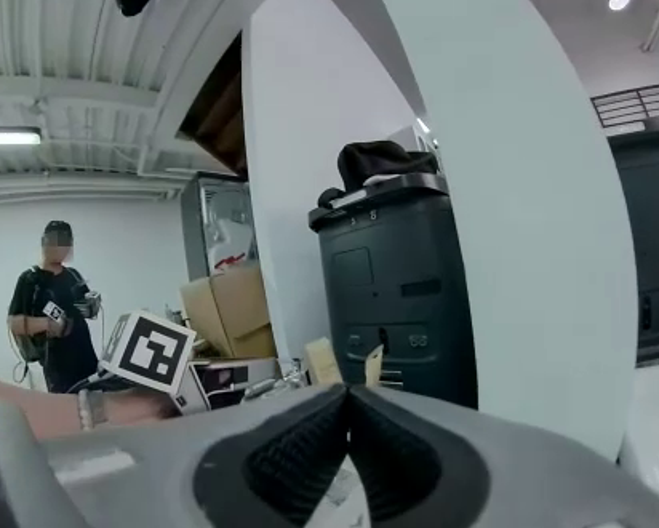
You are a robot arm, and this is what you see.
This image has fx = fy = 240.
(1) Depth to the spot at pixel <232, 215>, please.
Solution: 189.1 cm
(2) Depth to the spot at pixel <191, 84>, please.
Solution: 152.4 cm
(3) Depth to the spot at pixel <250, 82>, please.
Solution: 106.1 cm
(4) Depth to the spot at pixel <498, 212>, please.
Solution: 25.7 cm
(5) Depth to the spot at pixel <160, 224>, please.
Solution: 310.2 cm
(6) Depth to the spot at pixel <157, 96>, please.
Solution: 171.8 cm
